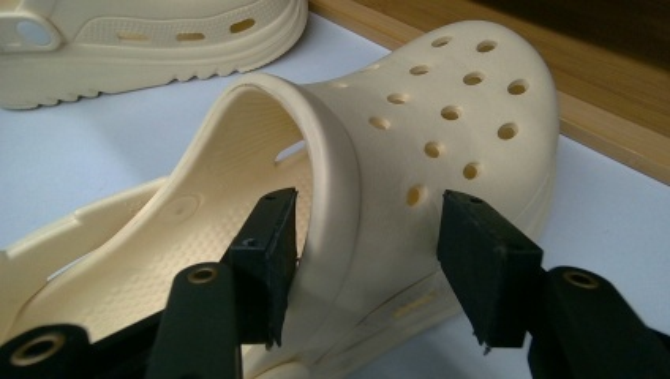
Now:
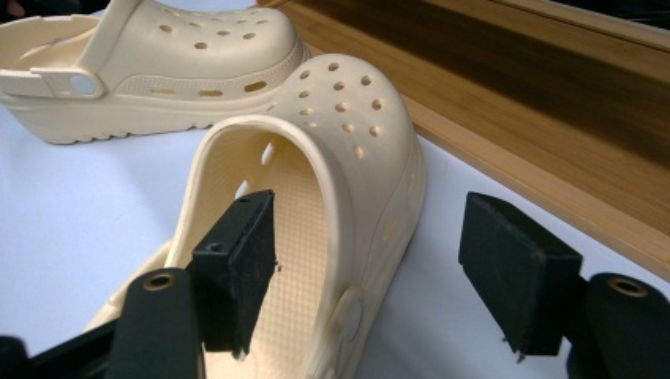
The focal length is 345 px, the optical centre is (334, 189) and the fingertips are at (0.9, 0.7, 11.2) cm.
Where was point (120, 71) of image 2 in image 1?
[78, 14]
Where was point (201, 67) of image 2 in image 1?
[176, 3]
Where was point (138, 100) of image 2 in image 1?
[105, 50]
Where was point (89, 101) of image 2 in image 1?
[45, 54]
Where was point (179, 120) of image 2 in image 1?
[157, 73]
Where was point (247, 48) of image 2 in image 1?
out of view
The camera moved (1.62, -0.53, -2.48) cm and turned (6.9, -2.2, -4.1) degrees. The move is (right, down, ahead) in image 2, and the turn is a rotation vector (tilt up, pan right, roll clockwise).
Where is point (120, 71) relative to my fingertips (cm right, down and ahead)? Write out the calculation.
Same point in image 1: (78, 14)
Lens distortion: small
Corrected for the turn = (78, 14) rotated by (-6.9, 2.2, 4.1) degrees = (121, 51)
Parallax in y = 51 - 71 = -20 px
Pixels from centre = 51 - 189 = -138 px
Depth = (focal length * move down - pixels from centre * move ahead) / parallax = (345 * (-0.53) - (-138) * (-2.48)) / (-20) = (-182.85 - 342.24) / (-20) = -525.09 / (-20) = 26.3 cm
Right of the camera ≈ -16.5 cm
Down from the camera ≈ -9.0 cm
From the fingertips = (right, down, depth) - fingertips = (-16.5, -9.0, 26.3) - (0.9, 0.7, 11.2) = (-17.4, -9.7, 15.1) cm
Would the fingertips close on that exact spot? no
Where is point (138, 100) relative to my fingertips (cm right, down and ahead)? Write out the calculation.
Same point in image 1: (105, 50)
Lens distortion: small, but the shift is too small to rely on once the turn is undone
Depth by eye ≈ 27.0 cm
Right of the camera ≈ -15.5 cm
Down from the camera ≈ -7.0 cm
From the fingertips = (right, down, depth) - fingertips = (-15.5, -7.0, 27.0) - (0.9, 0.7, 11.2) = (-16.4, -7.7, 15.8) cm
Would the fingertips close on that exact spot? no
